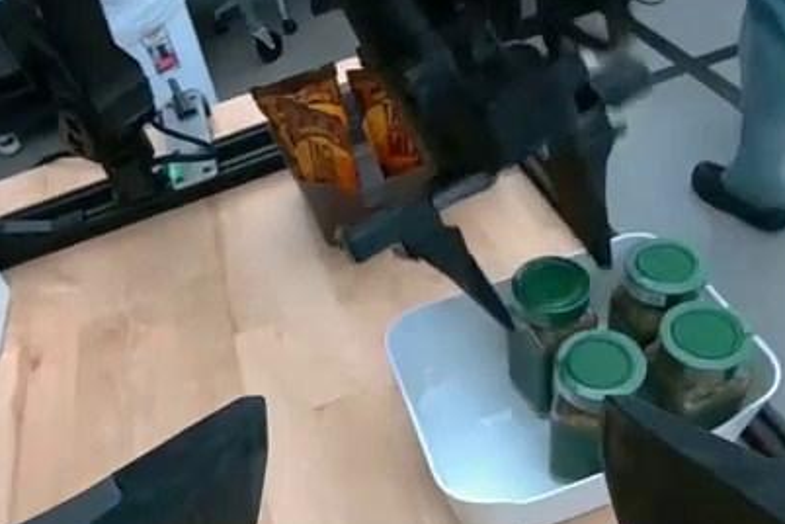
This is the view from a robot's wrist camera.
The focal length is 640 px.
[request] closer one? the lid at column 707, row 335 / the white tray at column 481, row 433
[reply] Looks like the lid.
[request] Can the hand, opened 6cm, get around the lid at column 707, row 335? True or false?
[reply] True.
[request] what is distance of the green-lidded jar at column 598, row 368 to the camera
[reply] The green-lidded jar at column 598, row 368 sits about 32.1cm away.
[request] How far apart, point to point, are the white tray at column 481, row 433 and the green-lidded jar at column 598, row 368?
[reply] Close to 12.9cm.
